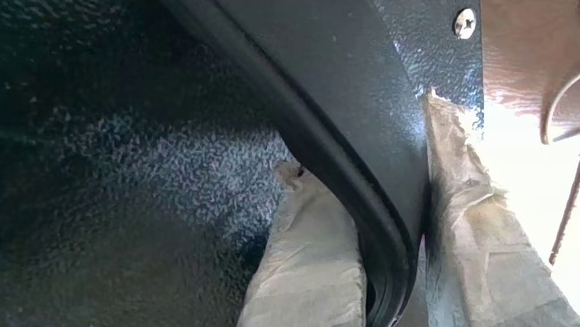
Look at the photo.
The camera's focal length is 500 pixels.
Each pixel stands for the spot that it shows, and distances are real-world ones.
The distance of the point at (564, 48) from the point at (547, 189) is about 22 centimeters.
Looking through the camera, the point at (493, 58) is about 58 centimeters away.
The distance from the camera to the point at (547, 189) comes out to 73 centimeters.
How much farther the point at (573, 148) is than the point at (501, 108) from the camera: 12 centimeters.
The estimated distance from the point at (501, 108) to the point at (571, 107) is 17 centimeters.
